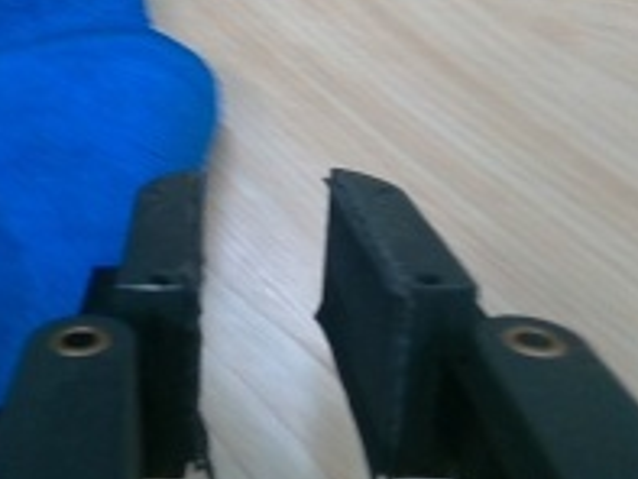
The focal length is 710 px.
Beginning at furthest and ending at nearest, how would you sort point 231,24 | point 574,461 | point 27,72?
point 231,24
point 27,72
point 574,461

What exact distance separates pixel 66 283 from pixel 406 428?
3.13 inches

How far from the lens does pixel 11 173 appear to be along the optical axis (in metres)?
0.153

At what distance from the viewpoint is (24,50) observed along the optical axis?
6.53 inches

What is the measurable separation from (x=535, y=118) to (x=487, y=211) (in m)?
0.028

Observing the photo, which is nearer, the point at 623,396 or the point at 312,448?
the point at 623,396

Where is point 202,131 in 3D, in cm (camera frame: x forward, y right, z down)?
(15.9, -2.7, -2.5)

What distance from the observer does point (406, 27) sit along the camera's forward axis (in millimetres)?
183

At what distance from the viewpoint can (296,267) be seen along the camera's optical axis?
152 millimetres

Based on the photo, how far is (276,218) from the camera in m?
0.157

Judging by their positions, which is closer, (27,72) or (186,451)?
(186,451)

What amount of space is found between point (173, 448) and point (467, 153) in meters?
0.110

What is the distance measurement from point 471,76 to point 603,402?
123 mm

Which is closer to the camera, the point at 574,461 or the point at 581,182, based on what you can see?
the point at 574,461

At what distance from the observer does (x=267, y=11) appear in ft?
0.609

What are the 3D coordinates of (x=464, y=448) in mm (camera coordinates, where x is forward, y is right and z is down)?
(78, 15, 21)

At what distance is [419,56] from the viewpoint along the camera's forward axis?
0.179 m

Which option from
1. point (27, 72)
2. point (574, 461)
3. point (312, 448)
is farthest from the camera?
point (27, 72)

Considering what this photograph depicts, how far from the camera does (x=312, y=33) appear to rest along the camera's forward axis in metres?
0.182

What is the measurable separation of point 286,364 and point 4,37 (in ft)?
0.370

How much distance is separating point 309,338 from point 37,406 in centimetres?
9.0

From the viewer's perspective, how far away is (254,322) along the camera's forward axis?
146mm

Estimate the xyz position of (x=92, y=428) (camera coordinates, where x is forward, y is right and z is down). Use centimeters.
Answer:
(5.7, -1.9, 1.5)
